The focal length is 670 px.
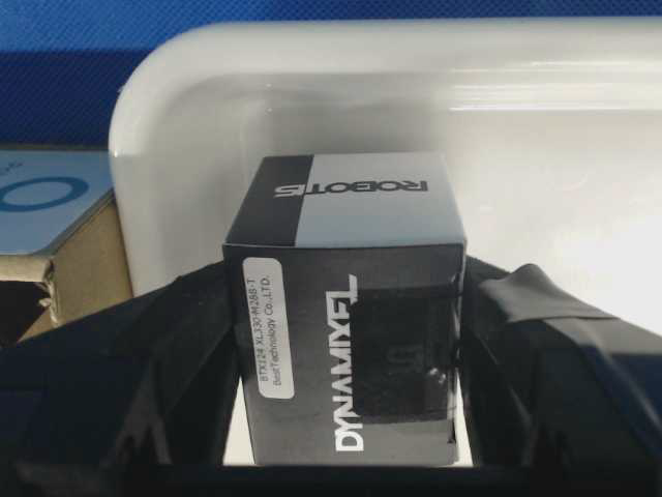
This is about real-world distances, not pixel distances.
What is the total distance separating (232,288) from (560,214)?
0.102 m

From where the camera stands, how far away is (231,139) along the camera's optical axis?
184mm

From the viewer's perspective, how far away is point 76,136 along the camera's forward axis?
0.195 m

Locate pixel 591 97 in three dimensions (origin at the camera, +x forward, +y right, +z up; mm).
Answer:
(173, 68, 41)

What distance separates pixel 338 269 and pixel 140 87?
0.199ft

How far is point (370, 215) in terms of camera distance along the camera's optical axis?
137 millimetres

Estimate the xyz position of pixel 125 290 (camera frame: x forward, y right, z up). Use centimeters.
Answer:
(16.6, -5.0, -0.8)

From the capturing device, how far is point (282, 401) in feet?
0.477

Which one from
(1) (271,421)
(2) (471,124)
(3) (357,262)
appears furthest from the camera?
(2) (471,124)

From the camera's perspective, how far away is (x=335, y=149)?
0.606ft

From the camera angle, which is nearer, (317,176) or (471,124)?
(317,176)

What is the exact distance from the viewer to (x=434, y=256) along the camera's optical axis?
0.126 metres

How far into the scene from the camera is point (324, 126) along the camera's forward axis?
183 mm

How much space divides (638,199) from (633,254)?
0.055 feet

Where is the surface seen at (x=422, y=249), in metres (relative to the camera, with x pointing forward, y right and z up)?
(0.125, 0.018, 0.002)

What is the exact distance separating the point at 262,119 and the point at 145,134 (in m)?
0.040

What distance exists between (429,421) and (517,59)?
77 millimetres

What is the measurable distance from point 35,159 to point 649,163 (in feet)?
0.545

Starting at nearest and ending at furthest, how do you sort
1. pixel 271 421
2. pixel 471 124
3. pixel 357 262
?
pixel 357 262 → pixel 271 421 → pixel 471 124

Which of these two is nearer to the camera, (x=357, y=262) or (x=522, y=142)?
(x=357, y=262)

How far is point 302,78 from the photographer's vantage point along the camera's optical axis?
0.499ft

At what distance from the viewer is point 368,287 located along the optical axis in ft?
0.427

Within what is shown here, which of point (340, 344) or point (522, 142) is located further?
point (522, 142)
